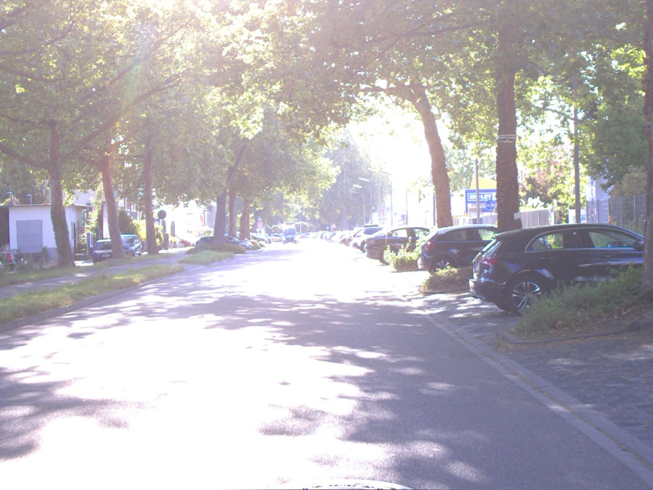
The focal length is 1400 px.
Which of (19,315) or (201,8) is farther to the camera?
(201,8)

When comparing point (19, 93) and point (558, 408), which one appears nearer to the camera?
point (558, 408)

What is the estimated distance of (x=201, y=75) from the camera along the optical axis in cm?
5661

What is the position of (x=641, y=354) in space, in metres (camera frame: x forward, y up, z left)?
(15.02, -1.16, -3.39)

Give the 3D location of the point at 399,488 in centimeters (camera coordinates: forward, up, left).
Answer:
(805, -139, -42)

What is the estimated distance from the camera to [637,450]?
367 inches

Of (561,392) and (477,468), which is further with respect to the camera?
(561,392)

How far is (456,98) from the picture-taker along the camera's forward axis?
147 feet

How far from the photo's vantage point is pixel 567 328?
56.9 feet

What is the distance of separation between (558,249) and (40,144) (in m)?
43.0

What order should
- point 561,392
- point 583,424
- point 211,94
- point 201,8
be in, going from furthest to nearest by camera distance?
1. point 211,94
2. point 201,8
3. point 561,392
4. point 583,424

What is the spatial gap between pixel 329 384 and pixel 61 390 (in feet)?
8.27

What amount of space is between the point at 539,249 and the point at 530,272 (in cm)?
41

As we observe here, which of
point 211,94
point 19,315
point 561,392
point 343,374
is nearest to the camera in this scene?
point 561,392

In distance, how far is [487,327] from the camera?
19.8 m

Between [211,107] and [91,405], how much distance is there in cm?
5223

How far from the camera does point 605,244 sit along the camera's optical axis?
74.2 ft

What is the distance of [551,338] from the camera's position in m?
17.0

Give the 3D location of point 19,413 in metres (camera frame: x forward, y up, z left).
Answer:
(11.52, -1.37, 2.53)

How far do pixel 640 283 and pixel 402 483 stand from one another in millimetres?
10982

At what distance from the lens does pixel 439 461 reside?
8911 mm

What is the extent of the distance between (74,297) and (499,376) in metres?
17.7

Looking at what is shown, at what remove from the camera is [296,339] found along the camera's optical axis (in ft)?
60.8
